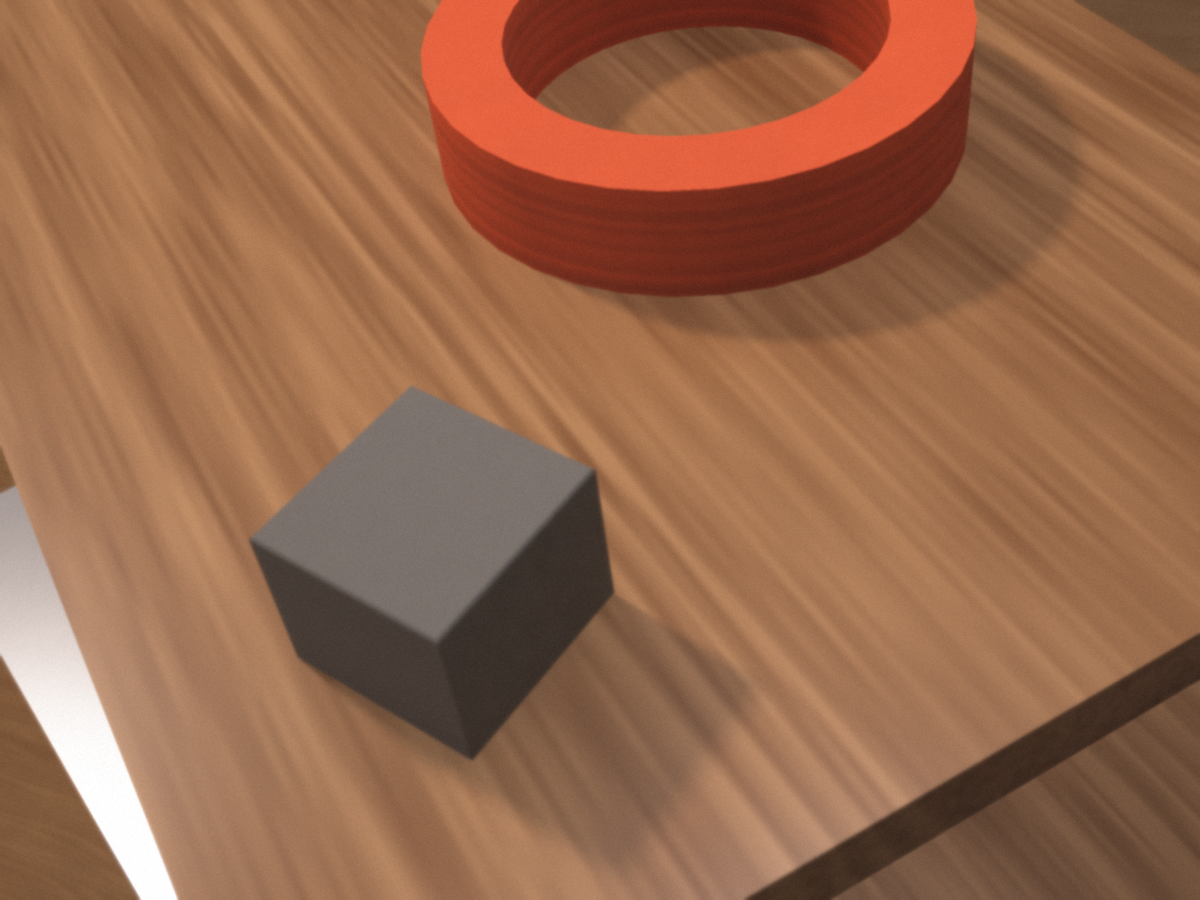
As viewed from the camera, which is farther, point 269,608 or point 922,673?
point 269,608

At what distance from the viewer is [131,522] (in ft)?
0.830

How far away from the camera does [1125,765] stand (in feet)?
1.151

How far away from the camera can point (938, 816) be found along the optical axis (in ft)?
0.690

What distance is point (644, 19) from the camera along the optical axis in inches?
13.28

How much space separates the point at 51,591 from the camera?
0.618 metres

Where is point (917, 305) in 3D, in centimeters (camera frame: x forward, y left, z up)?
(27.0, -5.6, 2.6)

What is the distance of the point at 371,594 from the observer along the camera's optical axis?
0.200 metres

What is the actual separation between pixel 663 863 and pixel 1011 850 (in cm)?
16.6

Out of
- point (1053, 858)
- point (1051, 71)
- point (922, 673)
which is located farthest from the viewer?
point (1053, 858)

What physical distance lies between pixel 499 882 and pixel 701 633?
48mm

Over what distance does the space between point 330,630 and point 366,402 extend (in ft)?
0.208

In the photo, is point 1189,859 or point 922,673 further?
point 1189,859

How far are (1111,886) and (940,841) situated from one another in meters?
0.037

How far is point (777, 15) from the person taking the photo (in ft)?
1.092

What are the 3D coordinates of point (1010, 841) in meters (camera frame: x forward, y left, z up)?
(0.341, -0.092, -0.088)

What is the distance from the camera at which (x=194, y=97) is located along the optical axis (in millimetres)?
342

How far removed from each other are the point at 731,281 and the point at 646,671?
0.084 m

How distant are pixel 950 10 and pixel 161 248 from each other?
0.162 meters

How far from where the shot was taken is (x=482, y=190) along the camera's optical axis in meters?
0.284

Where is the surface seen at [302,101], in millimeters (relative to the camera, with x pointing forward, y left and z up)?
(336, 66, 77)

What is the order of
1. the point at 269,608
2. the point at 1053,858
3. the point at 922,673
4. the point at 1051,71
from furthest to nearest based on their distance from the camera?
the point at 1053,858 > the point at 1051,71 > the point at 269,608 > the point at 922,673

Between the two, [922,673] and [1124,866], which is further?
[1124,866]
